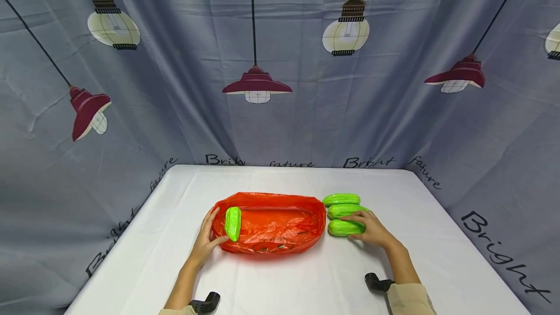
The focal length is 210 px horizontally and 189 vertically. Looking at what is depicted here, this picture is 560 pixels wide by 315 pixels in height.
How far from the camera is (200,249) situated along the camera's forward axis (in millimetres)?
482

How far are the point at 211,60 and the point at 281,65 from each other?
18.8 cm

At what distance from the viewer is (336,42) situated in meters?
0.541

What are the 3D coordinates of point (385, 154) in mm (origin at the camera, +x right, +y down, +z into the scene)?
(413, -13, 818)

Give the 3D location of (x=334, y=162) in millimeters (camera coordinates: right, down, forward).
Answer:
(223, 20, 849)

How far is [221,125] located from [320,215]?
17.96 inches

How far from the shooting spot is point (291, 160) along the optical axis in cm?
83.8

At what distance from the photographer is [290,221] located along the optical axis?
0.630 meters

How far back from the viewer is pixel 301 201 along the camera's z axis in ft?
2.007

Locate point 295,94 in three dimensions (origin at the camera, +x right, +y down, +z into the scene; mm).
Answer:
(48, -214, 628)

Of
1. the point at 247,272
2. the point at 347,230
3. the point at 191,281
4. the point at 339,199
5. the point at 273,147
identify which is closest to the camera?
the point at 191,281

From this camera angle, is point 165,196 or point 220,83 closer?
point 220,83

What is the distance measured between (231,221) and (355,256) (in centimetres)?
35.2

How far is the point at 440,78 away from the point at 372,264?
62.3cm

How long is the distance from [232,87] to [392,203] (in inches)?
26.46

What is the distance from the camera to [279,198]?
611mm

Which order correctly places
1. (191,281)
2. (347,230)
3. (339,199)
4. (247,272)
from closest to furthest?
(191,281) → (247,272) → (347,230) → (339,199)

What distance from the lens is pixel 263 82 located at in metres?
0.592

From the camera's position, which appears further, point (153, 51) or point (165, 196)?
point (165, 196)

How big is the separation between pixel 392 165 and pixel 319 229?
51.8 cm

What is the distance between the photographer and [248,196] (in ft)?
2.028

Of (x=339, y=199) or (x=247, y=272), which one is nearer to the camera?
(x=247, y=272)

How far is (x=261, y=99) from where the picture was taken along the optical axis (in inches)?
24.84
